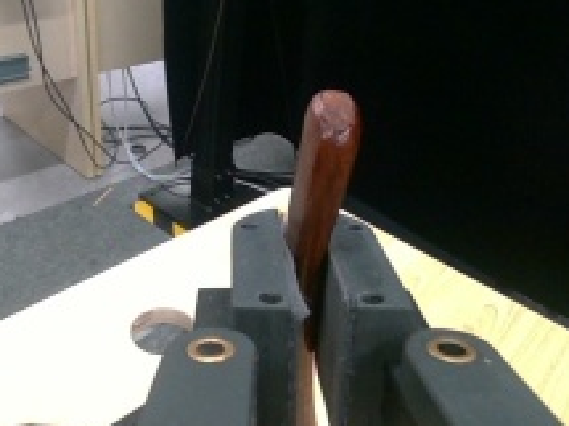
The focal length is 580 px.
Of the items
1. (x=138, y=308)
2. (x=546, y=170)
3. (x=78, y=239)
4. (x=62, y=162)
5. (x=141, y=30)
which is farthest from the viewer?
(x=62, y=162)

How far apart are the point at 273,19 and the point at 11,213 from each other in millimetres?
853

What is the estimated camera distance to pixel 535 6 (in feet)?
3.663

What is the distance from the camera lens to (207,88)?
1.446 meters

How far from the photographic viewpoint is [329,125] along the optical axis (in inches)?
3.29

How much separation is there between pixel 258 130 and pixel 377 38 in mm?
441

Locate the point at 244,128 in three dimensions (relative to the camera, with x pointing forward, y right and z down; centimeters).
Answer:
(161.3, -11.4, -23.6)

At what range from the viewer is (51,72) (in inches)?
57.31

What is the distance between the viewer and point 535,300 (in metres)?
1.315

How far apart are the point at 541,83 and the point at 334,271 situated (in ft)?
3.938

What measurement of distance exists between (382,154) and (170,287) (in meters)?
1.084

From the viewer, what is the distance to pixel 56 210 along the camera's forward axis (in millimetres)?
1531

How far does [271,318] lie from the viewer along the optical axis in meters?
0.078

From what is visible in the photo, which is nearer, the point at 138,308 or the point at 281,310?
the point at 281,310

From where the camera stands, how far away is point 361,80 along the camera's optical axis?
1.443 meters

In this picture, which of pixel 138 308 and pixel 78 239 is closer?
pixel 138 308

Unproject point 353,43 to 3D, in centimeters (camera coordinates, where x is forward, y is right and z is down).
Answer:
(142.3, 16.4, -41.1)

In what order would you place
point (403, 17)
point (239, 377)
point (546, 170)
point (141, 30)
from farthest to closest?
point (141, 30)
point (403, 17)
point (546, 170)
point (239, 377)

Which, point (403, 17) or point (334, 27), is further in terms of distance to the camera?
point (334, 27)

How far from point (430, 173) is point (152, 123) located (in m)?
0.935

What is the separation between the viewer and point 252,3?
1.408 meters

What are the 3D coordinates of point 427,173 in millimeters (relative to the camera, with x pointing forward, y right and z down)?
(1397, 336, -93)

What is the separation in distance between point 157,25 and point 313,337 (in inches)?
66.19
